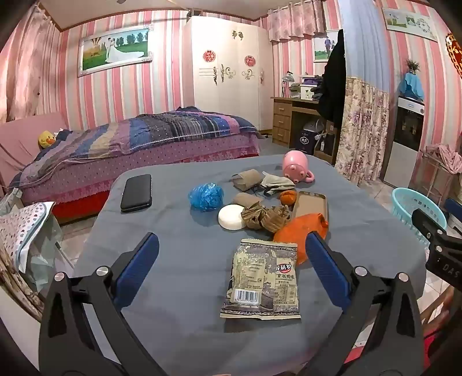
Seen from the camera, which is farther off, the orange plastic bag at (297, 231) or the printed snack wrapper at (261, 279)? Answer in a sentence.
Looking at the orange plastic bag at (297, 231) and the printed snack wrapper at (261, 279), the one further back is the orange plastic bag.
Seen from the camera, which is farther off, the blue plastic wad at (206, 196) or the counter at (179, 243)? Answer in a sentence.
Looking at the blue plastic wad at (206, 196) and the counter at (179, 243), the one further back is the blue plastic wad.
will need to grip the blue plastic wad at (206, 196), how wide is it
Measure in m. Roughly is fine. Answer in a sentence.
The span of the blue plastic wad at (206, 196) from edge to edge is 0.07m.
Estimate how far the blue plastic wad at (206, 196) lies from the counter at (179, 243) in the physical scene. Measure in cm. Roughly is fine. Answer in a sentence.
The 3D distance between the counter at (179, 243) and the blue plastic wad at (206, 196) comes to 11cm.
